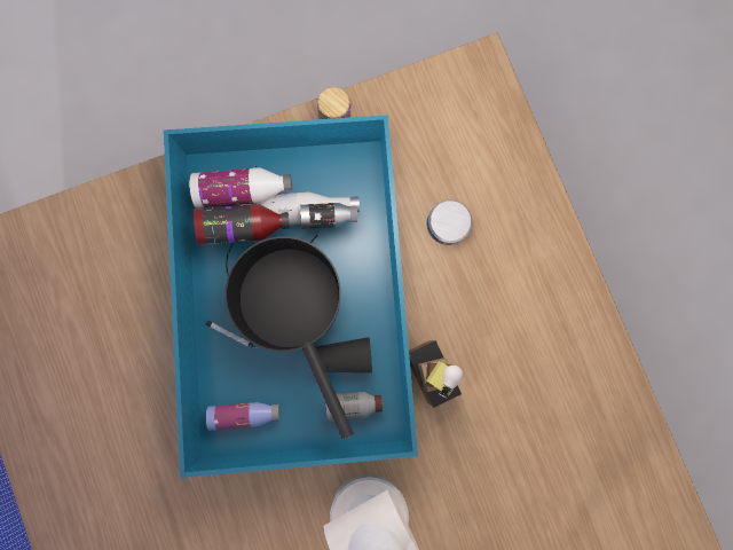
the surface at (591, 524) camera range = 111.7 cm
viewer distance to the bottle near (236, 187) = 104.8 cm
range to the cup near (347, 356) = 107.2 cm
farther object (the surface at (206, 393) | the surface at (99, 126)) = the surface at (99, 126)
